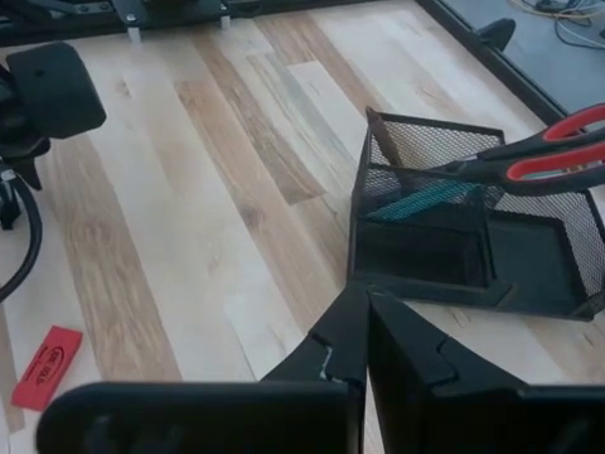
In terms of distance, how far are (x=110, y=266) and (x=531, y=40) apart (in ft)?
9.19

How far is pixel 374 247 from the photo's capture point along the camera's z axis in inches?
13.77

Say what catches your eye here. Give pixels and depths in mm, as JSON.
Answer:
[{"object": "scissors", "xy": [552, 149], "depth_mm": 229}, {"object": "teal pen", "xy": [427, 199], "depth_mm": 313}, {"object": "organizer", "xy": [475, 240], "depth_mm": 337}]

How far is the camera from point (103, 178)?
36.0 cm

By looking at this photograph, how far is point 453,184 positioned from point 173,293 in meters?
0.22

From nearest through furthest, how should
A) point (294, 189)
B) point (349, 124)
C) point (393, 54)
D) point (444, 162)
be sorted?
1. point (444, 162)
2. point (294, 189)
3. point (349, 124)
4. point (393, 54)

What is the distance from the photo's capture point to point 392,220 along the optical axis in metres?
0.34

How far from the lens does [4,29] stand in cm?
42.1

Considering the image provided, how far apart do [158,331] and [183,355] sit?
0.03 metres

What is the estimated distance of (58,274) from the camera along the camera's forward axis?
30.7 centimetres

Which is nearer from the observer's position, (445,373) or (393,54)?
(445,373)

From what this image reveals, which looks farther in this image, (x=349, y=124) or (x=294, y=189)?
(x=349, y=124)

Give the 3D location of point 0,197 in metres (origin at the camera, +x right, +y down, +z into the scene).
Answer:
(-0.171, -0.017, 0.240)

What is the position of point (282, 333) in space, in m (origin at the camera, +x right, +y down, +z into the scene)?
(-0.014, 0.079, 0.304)

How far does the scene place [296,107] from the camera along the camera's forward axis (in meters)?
0.44

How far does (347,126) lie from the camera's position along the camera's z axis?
1.438ft

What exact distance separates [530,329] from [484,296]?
0.06m

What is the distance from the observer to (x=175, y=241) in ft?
1.10
